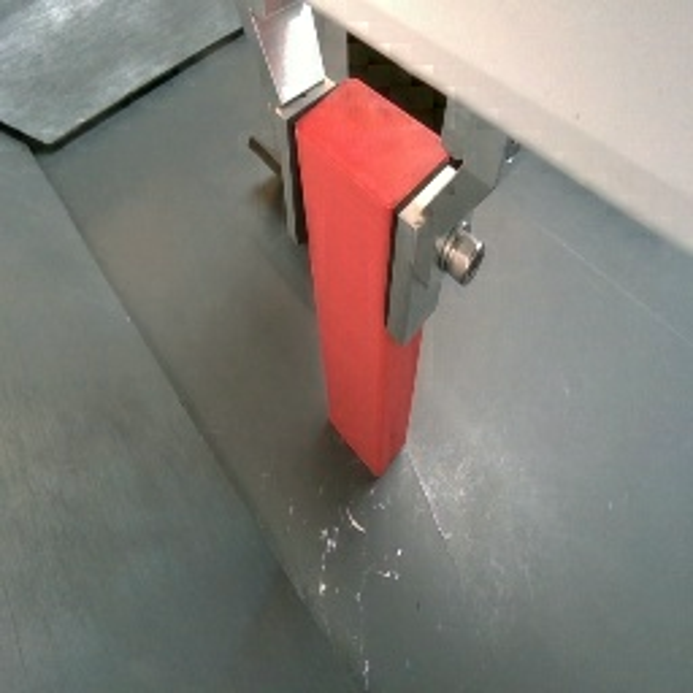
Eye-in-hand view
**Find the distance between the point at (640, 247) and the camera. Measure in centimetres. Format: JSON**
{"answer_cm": 29.2}

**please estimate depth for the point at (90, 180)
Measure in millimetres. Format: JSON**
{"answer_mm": 346}

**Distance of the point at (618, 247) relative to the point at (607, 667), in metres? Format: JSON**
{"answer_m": 0.204}

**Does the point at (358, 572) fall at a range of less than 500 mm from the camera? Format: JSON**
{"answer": true}

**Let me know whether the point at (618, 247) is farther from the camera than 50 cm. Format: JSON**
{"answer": false}

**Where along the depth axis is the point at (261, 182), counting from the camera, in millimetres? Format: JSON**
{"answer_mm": 336}

